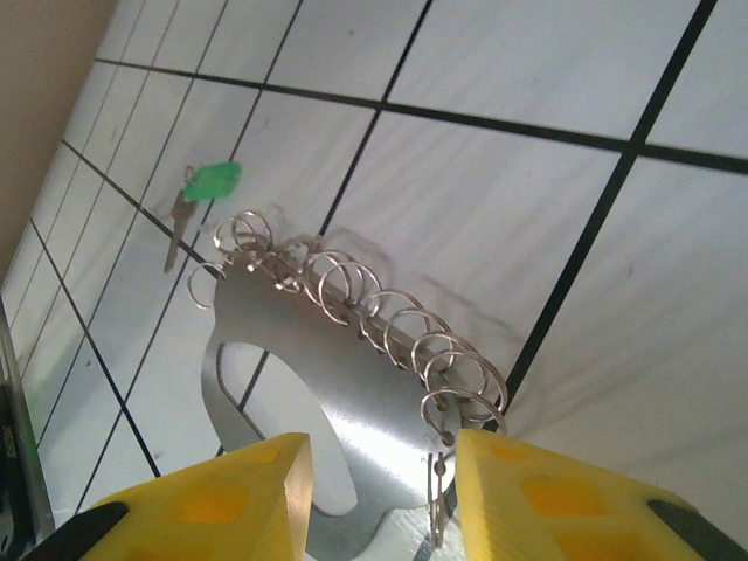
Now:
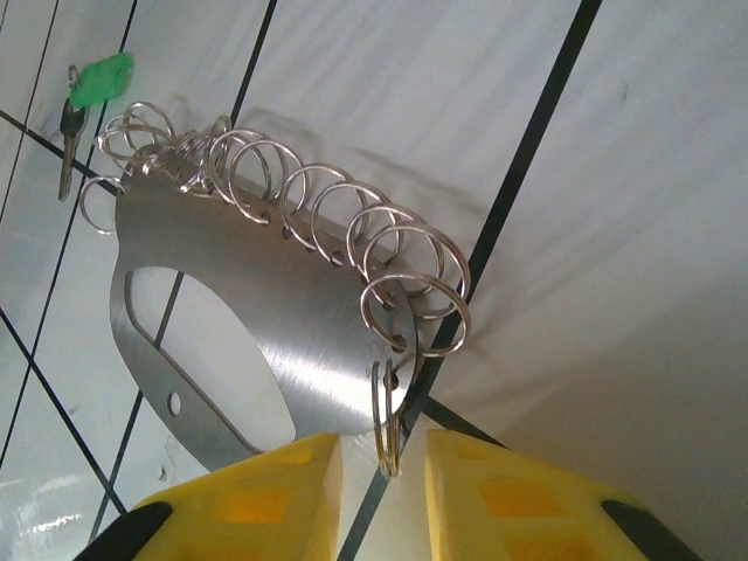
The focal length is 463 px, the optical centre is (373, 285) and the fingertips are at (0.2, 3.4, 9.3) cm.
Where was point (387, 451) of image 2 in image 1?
[434, 526]
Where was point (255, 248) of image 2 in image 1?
[334, 343]
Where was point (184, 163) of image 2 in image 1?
[278, 262]
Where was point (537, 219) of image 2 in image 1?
[561, 355]
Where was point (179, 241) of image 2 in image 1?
[268, 326]
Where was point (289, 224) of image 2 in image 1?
[364, 330]
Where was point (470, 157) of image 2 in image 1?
[512, 299]
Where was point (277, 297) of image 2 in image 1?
[349, 386]
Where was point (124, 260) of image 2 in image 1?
[218, 332]
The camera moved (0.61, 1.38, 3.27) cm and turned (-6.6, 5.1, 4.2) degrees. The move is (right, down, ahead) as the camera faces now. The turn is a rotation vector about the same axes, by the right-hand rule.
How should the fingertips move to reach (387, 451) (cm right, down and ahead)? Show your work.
Match in image 1: (434, 526)
Lens distortion: small
Corrected for the turn = (434, 526) rotated by (6.6, -5.1, -4.2) degrees = (405, 457)
Disparity in x = 405 − 387 = 18 px
Pixels from centre = 405 − 373 = 32 px
Depth = (focal length × move right − pixels from centre × move ahead) / disparity = (463 × 0.61 − 32 × 3.27) / 18 = (282.43 − 104.64) / 18 = 177.79 / 18 = 9.9 cm
Right of the camera = (x − centre x) × depth / focal length = (387 − 373) × 9.9 / 463 = 0.3 cm
Down from the camera = (y − centre y) × depth / focal length = (451 − 285) × 9.9 / 463 = 3.5 cm
From the fingertips = (right, down, depth) − fingertips = (0.3, 3.5, 9.9) − (0.2, 3.4, 9.3) = (0.1, 0.1, 0.6) cm
Would the fingertips close on that exact spot? yes
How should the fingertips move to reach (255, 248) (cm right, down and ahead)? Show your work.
Match in image 1: (334, 343)
Lens distortion: small
Corrected for the turn = (334, 343) rotated by (6.6, -5.1, -4.2) degrees = (295, 294)
Disparity in y = 294 − 248 = 46 px
Pixels from centre = 294 − 285 = 9 px
Depth = (focal length × move down − pixels from centre × move ahead) / disparity = (463 × 1.38 − 9 × 3.27) / 46 = (638.94 − 29.43) / 46 = 609.51 / 46 = 13.3 cm
Right of the camera = (x − centre x) × depth / focal length = (255 − 373) × 13.3 / 463 = -3.4 cm
Down from the camera = (y − centre y) × depth / focal length = (248 − 285) × 13.3 / 463 = -1.1 cm
From the fingertips = (right, down, depth) − fingertips = (-3.4, -1.1, 13.3) − (0.2, 3.4, 9.3) = (-3.6, -4.5, 4.0) cm
Would the fingertips close on that exact spot? no
